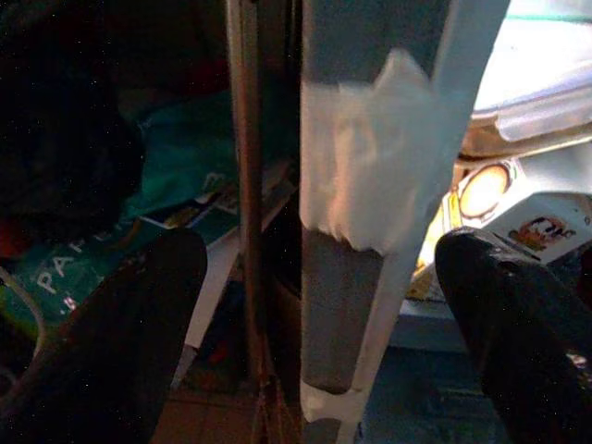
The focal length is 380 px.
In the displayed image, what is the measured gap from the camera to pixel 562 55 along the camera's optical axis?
9.35 inches

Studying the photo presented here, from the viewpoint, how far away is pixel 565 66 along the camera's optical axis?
23.5 centimetres

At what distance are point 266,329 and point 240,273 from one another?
196 mm

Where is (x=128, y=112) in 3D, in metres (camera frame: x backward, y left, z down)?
(-0.447, 0.204, -0.128)

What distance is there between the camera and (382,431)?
1.265ft

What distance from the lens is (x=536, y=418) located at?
61 millimetres

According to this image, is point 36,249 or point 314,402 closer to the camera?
point 314,402

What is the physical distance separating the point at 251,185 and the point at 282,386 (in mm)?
422

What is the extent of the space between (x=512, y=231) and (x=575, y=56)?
121 mm

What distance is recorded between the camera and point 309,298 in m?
0.12

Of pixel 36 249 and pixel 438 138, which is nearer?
pixel 438 138

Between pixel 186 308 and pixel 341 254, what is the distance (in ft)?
0.13

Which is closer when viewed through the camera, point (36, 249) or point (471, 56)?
point (471, 56)

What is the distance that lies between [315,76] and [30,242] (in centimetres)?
47.3

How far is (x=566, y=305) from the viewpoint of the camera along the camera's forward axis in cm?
6.2

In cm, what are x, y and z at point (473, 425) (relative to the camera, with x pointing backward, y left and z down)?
(-39.2, -17.9, 21.3)

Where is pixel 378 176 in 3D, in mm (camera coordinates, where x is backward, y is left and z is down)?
(-76, -16, -9)

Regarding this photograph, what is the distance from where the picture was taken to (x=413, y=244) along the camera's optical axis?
0.307 feet

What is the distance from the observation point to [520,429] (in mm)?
65

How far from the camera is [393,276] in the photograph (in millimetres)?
105

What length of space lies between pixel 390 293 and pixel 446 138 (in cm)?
5.5

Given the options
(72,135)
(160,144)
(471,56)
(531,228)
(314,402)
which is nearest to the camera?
(471,56)

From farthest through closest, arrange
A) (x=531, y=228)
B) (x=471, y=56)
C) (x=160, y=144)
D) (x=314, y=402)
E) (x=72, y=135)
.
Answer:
(x=160, y=144), (x=72, y=135), (x=531, y=228), (x=314, y=402), (x=471, y=56)
